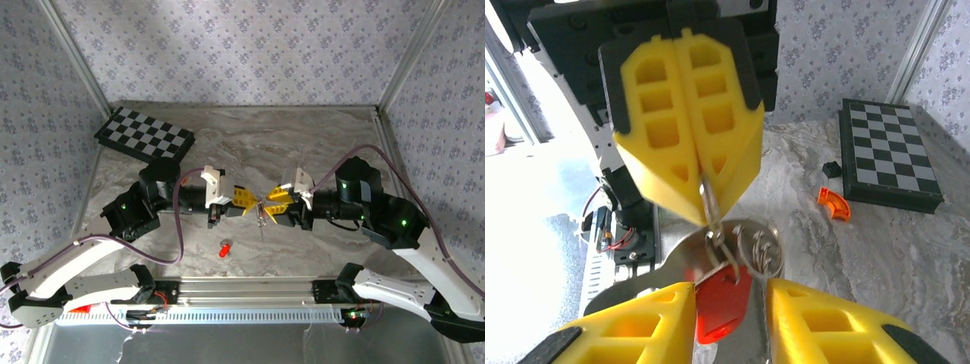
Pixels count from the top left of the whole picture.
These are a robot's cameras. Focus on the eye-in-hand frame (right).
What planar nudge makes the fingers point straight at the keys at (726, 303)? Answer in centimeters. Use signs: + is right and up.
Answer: [-0.2, -1.1]
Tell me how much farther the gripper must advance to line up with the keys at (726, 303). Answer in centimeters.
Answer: 0.7
